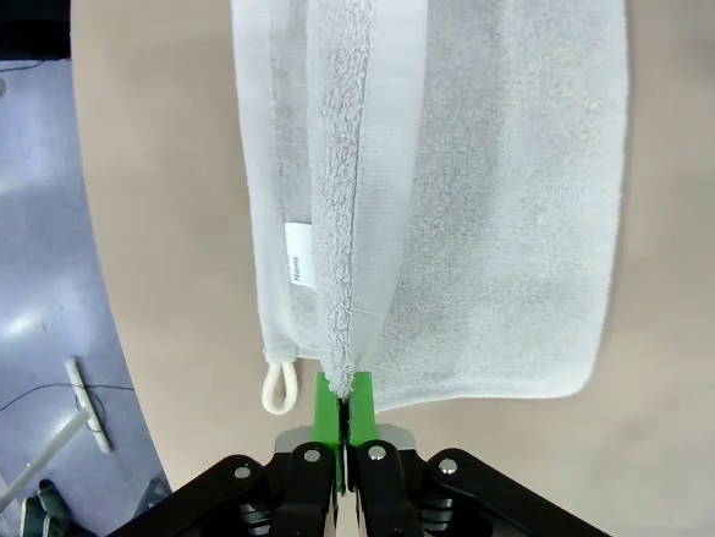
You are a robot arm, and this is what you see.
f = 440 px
the point at x=601, y=448 range from camera (centimetres): 21.9
the point at x=175, y=42 depth from viewpoint (centimetres): 18.1
depth at the point at x=707, y=247 (centimetres): 16.9
